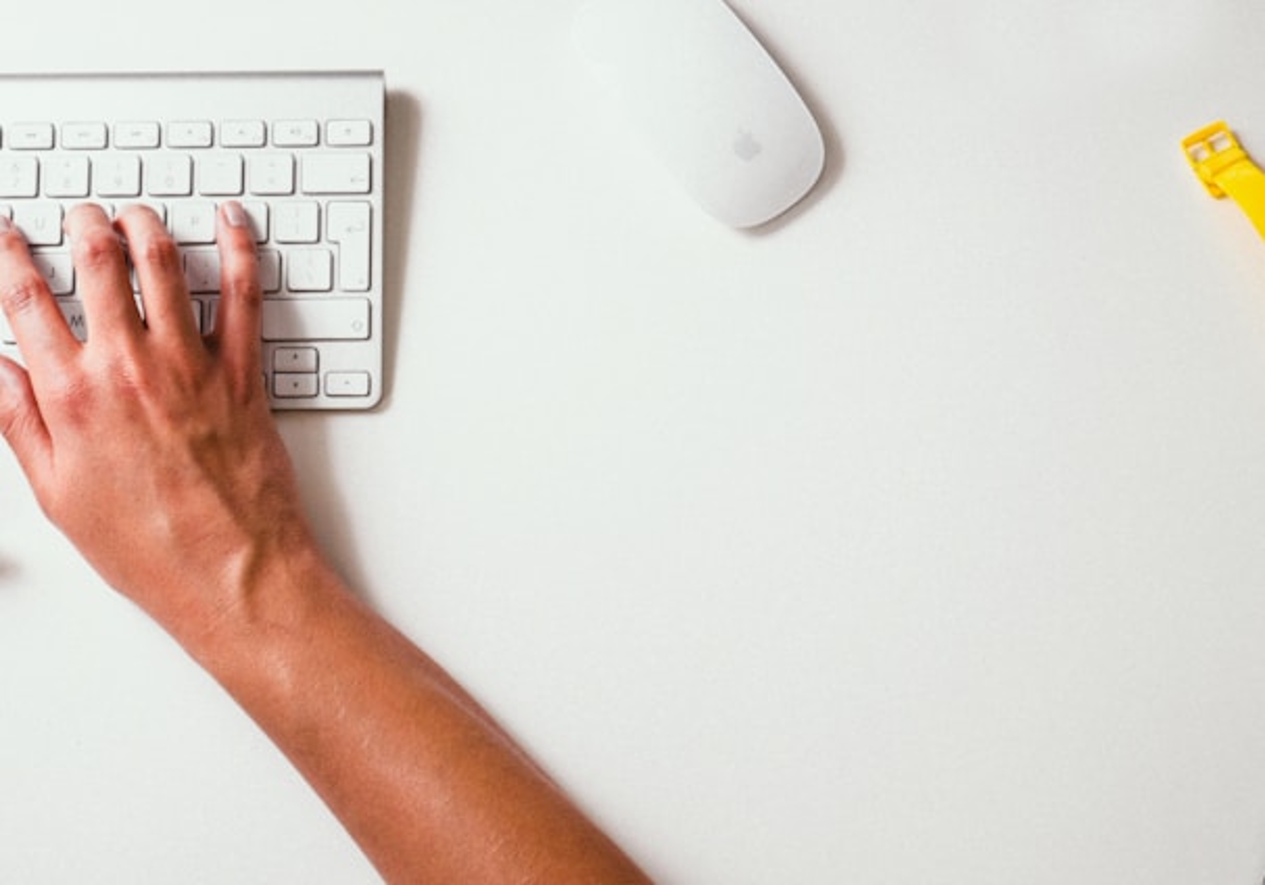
How long is the keyboard key at (x=316, y=320), as best you can tell? A rough figure will do.
Answer:
I make the keyboard key at (x=316, y=320) about 4 cm.
what depth is the keyboard key at (x=316, y=320) at
A rough figure will do.
Answer:
Roughly 71 cm.
